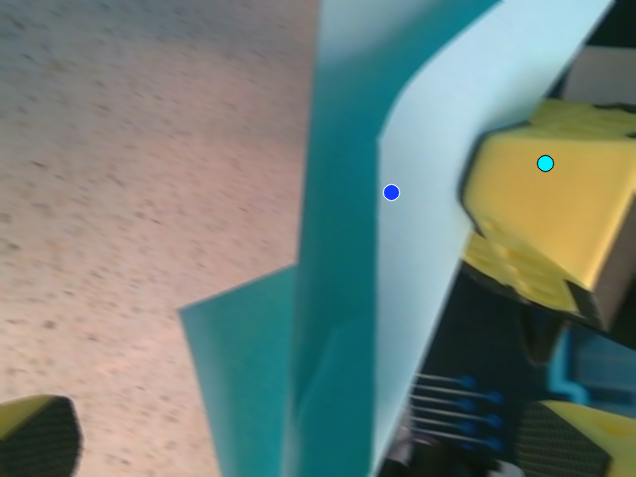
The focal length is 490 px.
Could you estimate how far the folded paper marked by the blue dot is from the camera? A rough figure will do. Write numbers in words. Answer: eight centimetres
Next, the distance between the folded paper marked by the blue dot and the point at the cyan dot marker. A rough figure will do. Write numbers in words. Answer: four centimetres
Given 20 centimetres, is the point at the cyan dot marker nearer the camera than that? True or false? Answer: true
